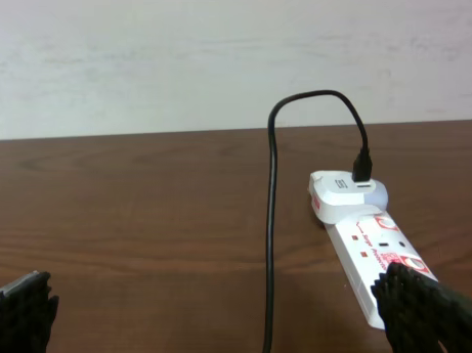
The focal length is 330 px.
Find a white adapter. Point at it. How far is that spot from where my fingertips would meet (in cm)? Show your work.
Where the fingertips would meet: pixel (205, 300), depth ~ 9.5 cm
White adapter: pixel (371, 245), depth ~ 30.3 cm
Forward = object depth - fingertip depth = 30.3 - 9.5 = 20.8 cm
Right of the fingertips ~ 15.2 cm
Down from the fingertips ~ 2.6 cm
Total distance = sqrt(forward**2 + right**2 + down**2) = sqrt(20.8**2 + 15.2**2 + 2.6**2) = 25.9 cm
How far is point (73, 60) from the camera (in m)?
0.57
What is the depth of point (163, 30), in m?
0.54
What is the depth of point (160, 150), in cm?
55.9
